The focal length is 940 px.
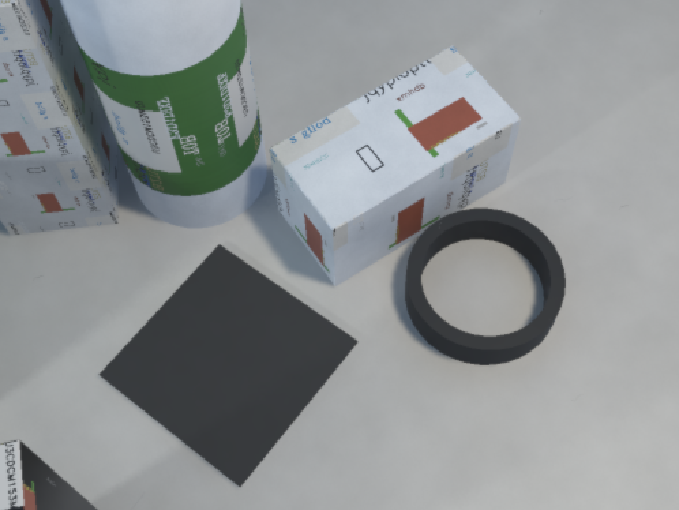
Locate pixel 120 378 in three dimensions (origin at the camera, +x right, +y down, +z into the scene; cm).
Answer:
(-12.9, 7.3, 55.3)

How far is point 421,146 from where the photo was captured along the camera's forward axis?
0.541 m

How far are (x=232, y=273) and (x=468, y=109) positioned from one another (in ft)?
0.572

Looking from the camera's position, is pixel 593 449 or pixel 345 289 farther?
pixel 345 289

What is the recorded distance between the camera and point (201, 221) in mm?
595

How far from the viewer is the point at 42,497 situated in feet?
1.216

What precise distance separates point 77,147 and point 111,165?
76 mm

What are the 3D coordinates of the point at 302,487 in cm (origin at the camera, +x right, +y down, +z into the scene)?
(-2.1, 13.0, 52.4)

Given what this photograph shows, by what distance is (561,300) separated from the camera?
548mm

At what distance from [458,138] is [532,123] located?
11.1 cm

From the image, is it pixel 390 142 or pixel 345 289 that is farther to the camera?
pixel 345 289

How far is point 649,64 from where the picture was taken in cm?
65.5

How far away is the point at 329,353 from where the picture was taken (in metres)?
0.558

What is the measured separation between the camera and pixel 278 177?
1.840 ft

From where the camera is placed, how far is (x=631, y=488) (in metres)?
0.521

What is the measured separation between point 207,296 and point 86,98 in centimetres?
13.8
